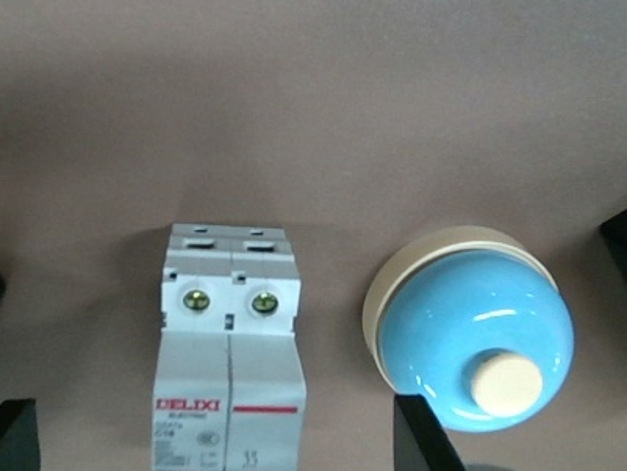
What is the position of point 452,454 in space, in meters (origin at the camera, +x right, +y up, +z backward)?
(0.027, -0.043, -0.126)

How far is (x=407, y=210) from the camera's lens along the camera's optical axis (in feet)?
0.657

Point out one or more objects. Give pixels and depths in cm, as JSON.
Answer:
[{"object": "blue domed button", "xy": [471, 332], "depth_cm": 17.8}, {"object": "circuit breaker", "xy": [229, 410], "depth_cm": 14.2}]

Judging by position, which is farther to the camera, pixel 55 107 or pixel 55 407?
pixel 55 407

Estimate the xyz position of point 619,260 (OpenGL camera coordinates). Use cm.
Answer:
(10.1, -0.8, -21.1)

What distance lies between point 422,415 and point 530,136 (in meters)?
0.100

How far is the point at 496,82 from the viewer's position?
0.188m

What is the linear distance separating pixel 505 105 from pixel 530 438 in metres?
0.129

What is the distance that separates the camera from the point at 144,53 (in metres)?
0.170

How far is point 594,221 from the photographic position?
21.1 centimetres

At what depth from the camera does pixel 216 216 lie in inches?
7.56

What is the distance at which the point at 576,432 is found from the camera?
0.244 metres

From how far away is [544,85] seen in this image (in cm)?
19.1

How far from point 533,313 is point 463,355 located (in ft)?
0.078

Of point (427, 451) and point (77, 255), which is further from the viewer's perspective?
point (77, 255)

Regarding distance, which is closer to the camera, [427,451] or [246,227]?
[427,451]

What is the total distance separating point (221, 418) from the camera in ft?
0.466

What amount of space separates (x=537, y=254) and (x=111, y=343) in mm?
147
